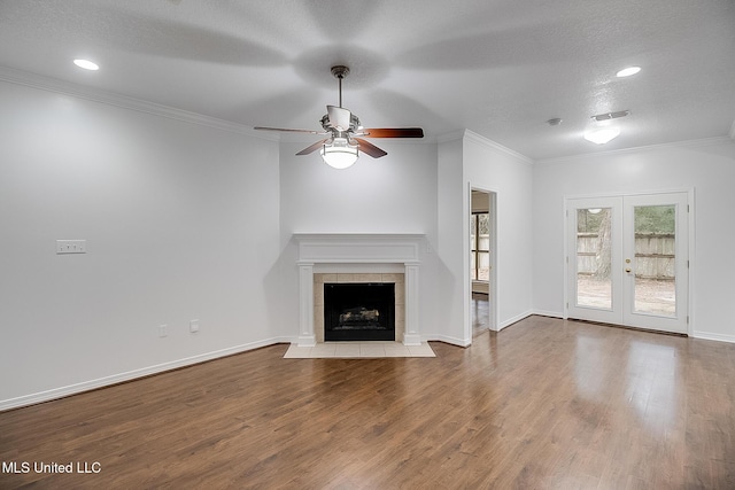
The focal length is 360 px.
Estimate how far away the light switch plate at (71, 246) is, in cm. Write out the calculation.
Edge pixels: (56, 247), (86, 247)
Actual span ≈ 26.7 cm
Span in the image = 86 − 56 = 30 px
Distance from the camera = focal length × actual span / span in the image = 360 × 26.7 / 30 = 320.4 cm
